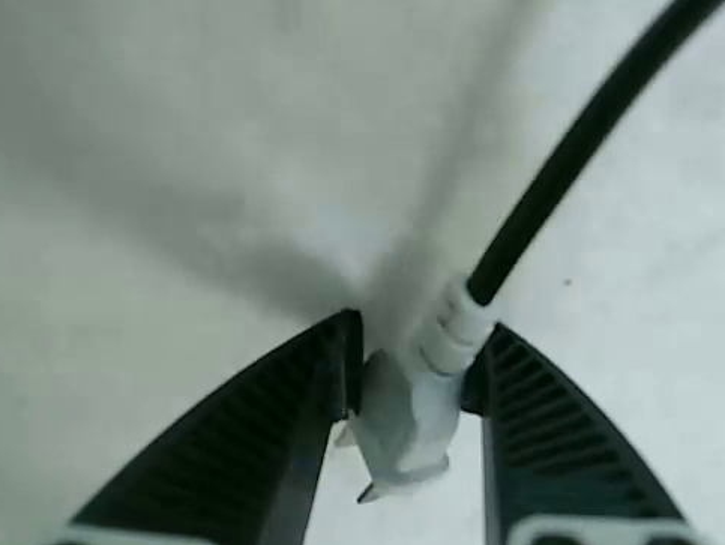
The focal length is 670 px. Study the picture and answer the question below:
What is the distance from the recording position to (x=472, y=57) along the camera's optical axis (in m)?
0.08

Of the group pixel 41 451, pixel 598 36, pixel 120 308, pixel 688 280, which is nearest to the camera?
pixel 598 36

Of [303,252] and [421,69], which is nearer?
[421,69]

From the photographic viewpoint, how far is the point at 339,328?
116mm

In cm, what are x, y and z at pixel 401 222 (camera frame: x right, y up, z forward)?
(0.6, 0.7, 9.9)

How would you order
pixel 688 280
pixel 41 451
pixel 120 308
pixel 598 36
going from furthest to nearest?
pixel 41 451 → pixel 120 308 → pixel 688 280 → pixel 598 36

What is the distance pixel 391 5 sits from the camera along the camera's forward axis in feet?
0.26

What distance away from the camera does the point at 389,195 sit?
0.10m

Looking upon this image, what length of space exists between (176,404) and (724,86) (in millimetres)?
112

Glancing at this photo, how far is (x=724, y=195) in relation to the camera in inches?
3.49

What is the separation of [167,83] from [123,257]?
1.40 inches

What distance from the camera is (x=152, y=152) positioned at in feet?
0.32

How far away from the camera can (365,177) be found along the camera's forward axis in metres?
0.09

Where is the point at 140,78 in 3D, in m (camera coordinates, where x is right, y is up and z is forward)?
(-0.029, 0.025, 0.089)

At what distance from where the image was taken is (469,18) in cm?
7.7

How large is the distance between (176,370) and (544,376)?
0.227 ft

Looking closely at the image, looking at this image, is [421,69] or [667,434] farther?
[667,434]

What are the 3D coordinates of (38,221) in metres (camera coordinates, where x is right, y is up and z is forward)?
(-0.051, 0.008, 0.110)

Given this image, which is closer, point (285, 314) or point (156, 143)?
point (156, 143)

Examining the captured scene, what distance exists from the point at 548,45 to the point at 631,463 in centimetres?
5.5

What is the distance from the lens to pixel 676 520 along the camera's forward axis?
0.262 feet
